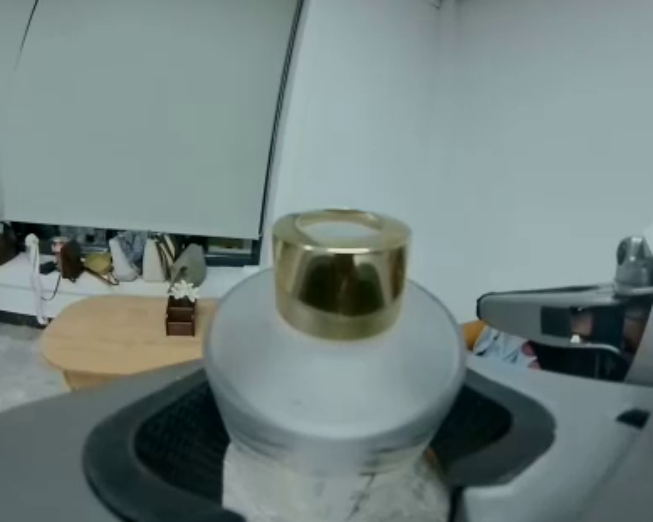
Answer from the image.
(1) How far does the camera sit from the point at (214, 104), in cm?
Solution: 127.1
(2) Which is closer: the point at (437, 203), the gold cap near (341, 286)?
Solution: gold cap near (341, 286)
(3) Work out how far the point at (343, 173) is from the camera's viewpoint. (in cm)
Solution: 154.9
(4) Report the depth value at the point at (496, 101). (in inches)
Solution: 49.5
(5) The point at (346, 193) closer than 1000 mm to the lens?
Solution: no
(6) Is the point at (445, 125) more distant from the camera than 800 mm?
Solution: yes
